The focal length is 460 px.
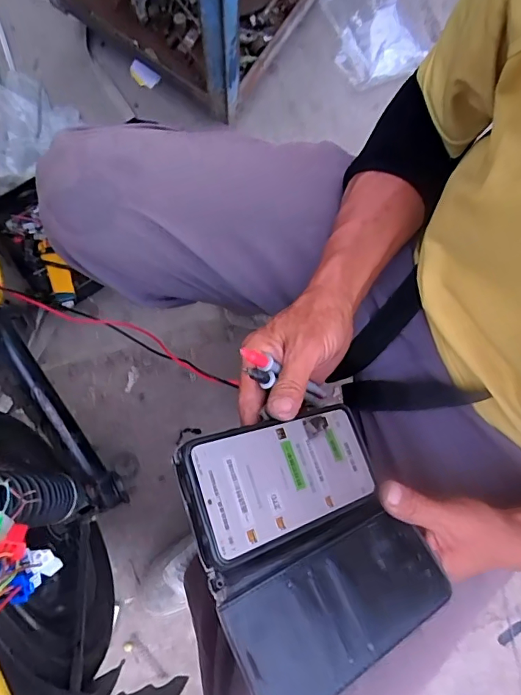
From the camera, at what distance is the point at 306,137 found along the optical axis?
2.969 feet

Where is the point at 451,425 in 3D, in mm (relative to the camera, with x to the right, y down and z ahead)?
(190, 78, 463)

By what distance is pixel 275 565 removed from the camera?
29.6cm

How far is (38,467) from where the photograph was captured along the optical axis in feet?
2.164

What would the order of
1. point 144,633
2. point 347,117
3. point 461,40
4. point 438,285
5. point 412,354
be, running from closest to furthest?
1. point 461,40
2. point 438,285
3. point 412,354
4. point 144,633
5. point 347,117

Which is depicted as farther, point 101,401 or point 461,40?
point 101,401

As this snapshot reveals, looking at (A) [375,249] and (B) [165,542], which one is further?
(B) [165,542]

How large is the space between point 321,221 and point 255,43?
567mm

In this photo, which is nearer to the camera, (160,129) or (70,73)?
(160,129)

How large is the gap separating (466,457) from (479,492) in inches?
1.32

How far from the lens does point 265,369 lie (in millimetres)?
353

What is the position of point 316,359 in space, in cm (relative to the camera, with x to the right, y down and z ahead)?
(4.3, 1.0, 35.4)

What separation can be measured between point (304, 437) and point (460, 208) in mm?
198

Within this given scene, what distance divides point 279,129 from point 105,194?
2.081 ft

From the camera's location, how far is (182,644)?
0.805m

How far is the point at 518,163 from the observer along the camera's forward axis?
0.282 meters

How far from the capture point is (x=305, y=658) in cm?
27.5

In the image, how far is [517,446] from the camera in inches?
17.54

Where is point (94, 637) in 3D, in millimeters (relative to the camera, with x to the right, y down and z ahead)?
(-206, 362, 564)

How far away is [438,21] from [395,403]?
88.8 cm

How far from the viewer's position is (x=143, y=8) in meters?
0.812

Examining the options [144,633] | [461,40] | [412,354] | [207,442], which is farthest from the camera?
[144,633]

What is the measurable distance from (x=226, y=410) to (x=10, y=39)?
0.819 metres
